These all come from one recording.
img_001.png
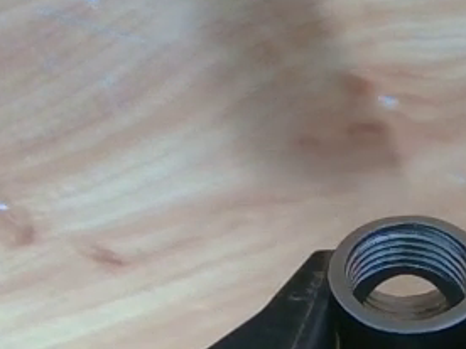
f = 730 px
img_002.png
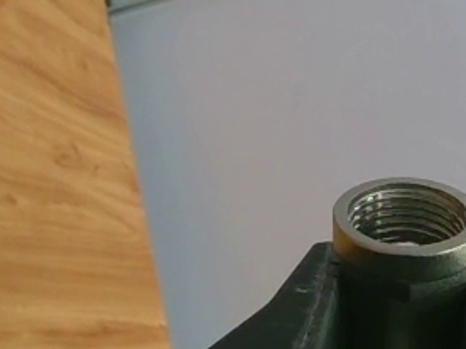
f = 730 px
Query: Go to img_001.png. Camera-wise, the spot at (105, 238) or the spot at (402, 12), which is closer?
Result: the spot at (402, 12)
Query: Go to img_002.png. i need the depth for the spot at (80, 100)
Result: 826 mm
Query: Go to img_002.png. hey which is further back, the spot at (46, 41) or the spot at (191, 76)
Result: the spot at (191, 76)
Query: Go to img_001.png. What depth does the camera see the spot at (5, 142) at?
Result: 173 mm
